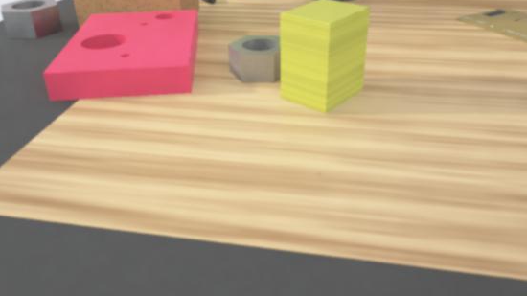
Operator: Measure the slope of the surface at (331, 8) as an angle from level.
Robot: 0 degrees
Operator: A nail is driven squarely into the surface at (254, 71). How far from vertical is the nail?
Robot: 90 degrees
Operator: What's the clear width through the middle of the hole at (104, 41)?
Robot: 0.028 meters
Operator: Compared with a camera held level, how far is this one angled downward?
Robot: 32 degrees
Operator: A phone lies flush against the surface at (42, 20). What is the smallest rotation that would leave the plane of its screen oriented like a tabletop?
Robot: 90 degrees
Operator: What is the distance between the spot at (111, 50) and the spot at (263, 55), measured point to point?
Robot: 0.089 meters
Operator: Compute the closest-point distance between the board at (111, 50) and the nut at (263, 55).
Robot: 0.021 meters
